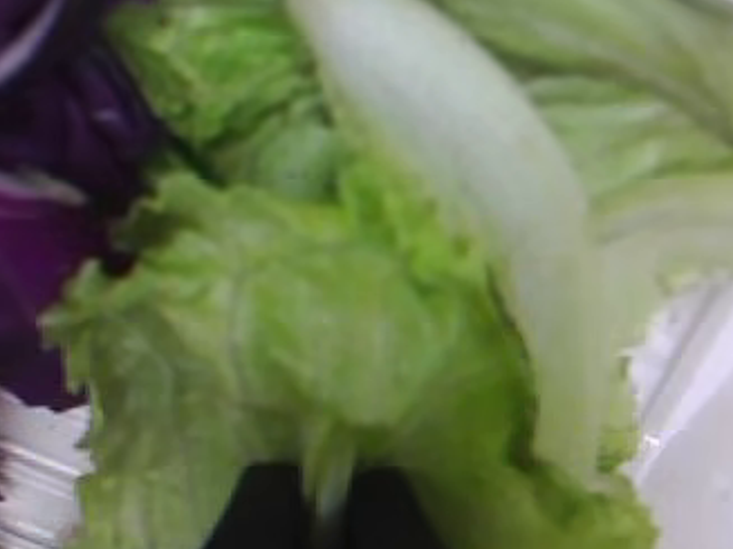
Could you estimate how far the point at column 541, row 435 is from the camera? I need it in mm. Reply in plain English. The distance between the lens and the point at column 541, row 435 is 113 mm.
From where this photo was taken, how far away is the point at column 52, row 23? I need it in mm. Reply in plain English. The point at column 52, row 23 is at a depth of 98 mm.
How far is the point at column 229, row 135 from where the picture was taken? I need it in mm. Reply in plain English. The camera is separated from the point at column 229, row 135 by 115 mm.
